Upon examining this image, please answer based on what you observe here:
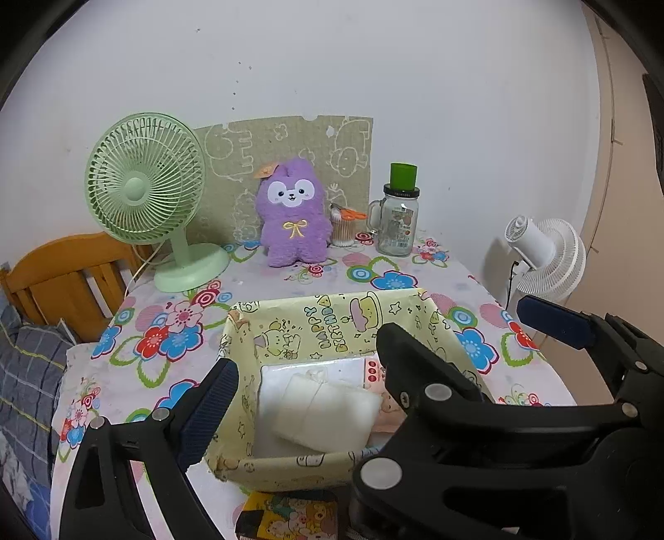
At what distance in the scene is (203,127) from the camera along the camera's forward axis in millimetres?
410

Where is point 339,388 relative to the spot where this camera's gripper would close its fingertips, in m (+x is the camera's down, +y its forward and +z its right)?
(0.057, 0.097, 0.005)

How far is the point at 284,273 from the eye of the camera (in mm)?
465

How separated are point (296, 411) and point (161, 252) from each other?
55.8 centimetres

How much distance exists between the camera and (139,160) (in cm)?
24.4

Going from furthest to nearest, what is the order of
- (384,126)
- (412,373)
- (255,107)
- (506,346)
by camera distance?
1. (384,126)
2. (255,107)
3. (506,346)
4. (412,373)

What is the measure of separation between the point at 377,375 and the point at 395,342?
0.191 meters

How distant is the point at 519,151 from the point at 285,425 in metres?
0.902

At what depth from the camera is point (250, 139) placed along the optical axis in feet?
1.492

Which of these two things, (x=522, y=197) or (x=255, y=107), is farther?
(x=522, y=197)

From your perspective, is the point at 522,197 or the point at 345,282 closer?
the point at 345,282

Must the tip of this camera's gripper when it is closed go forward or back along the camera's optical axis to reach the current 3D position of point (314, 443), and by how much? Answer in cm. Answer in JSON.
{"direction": "forward", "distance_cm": 6.1}

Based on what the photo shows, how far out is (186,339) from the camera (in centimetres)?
32.1

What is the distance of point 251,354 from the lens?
0.243m

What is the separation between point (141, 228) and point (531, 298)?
46.8 centimetres

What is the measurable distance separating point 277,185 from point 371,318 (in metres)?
0.343

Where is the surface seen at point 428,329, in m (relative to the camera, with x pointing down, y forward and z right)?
(0.038, 0.233, 0.090)

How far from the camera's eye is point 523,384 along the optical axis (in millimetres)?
250

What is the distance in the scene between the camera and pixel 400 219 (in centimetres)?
47.4

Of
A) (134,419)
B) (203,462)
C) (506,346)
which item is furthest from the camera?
(506,346)

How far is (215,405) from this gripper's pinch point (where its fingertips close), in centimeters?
6.5

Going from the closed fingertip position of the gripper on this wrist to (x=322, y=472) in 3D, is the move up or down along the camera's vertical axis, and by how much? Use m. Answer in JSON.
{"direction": "down", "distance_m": 0.069}

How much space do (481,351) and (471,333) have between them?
0.035 m

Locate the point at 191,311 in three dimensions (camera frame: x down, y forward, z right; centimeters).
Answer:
(3.4, 37.0, -23.5)

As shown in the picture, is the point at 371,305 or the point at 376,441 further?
the point at 371,305

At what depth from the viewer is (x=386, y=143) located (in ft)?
1.680

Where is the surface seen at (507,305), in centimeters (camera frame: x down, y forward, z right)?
(4.8, 67.3, 54.7)
